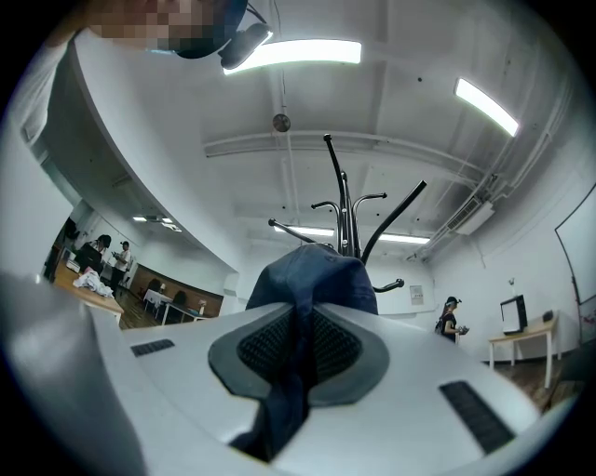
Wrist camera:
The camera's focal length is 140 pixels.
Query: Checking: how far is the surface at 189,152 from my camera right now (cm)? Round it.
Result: Close to 174 centimetres.
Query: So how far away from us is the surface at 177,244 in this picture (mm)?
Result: I'd say 4103 millimetres.
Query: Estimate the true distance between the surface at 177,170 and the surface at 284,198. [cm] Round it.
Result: I get 201 centimetres.
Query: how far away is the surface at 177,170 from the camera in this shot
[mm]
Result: I'd estimate 1625 millimetres.
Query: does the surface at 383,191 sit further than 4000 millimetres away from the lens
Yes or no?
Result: no
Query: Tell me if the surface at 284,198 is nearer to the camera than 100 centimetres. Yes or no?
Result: no
